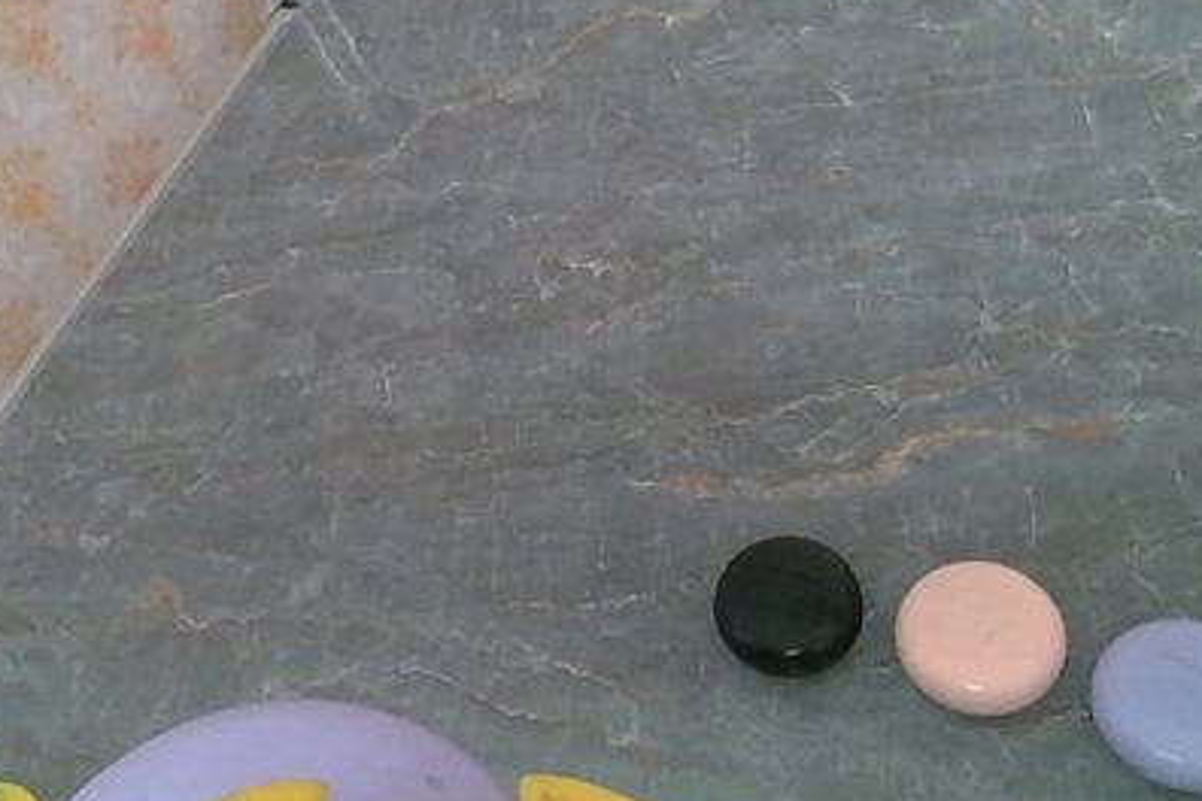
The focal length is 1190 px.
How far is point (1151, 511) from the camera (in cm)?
38.6
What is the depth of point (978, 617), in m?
0.371
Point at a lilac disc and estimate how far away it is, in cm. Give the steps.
Pixel: (1188, 699)
Opposite edges: (1191, 620), (1191, 790)
Span in pixels = 790 - 620 = 170 px
Actual span ~ 4.8 cm
Distance = focal length * actual span / span in pixels = 1190 * 4.8 / 170 = 33.6 cm
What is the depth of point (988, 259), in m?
0.464
